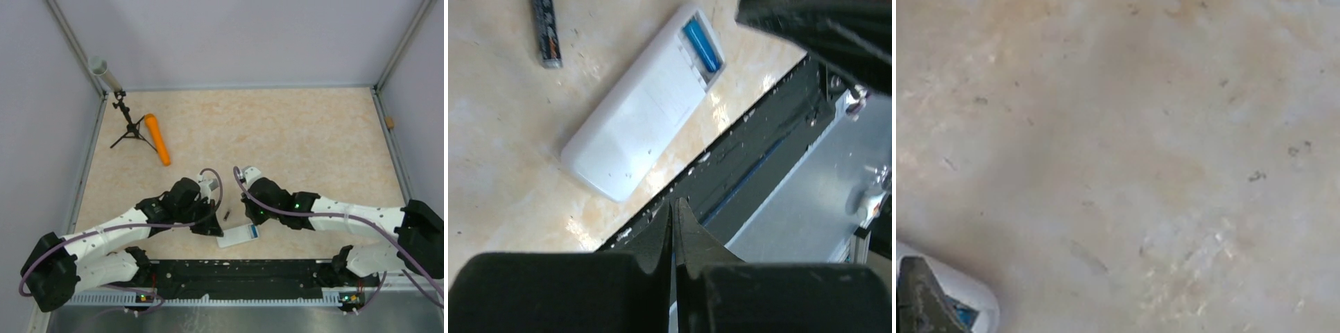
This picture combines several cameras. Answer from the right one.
The distance between the lens and point (1125, 31) is 20.8 cm.
The camera is separated from point (1251, 304) by 22.1 cm.
Measured from the camera, point (907, 4) is 20.2 cm away.
Point (1285, 292) appears at a camera distance of 22.1 cm.
In camera coordinates, point (1217, 178) has a depth of 21.5 cm.
